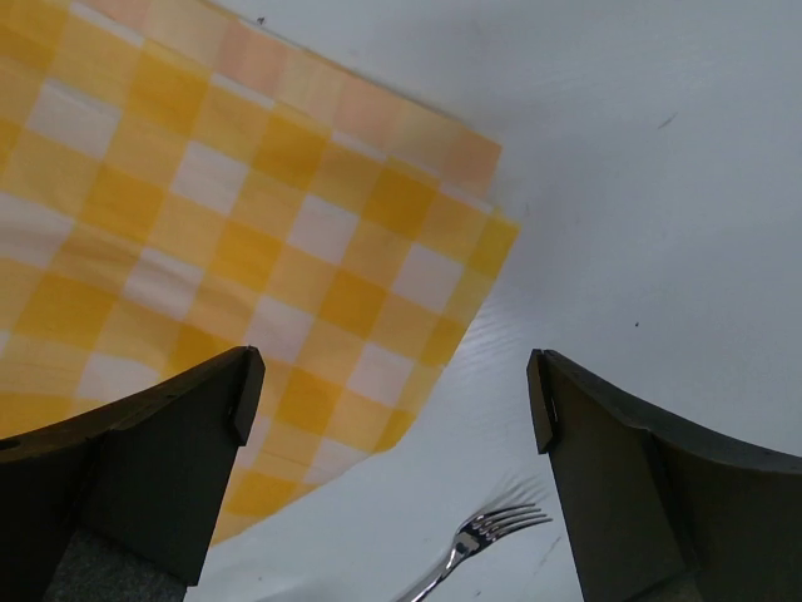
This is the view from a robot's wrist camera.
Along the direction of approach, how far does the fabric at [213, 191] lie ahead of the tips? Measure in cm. Something like 8.8 centimeters.
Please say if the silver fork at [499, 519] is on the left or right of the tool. My answer: right.
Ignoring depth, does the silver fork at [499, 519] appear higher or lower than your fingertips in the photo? The silver fork at [499, 519] is lower in the photo.
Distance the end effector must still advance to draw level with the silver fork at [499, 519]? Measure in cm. About 1.0 centimeters along the axis.
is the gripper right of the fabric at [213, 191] Yes
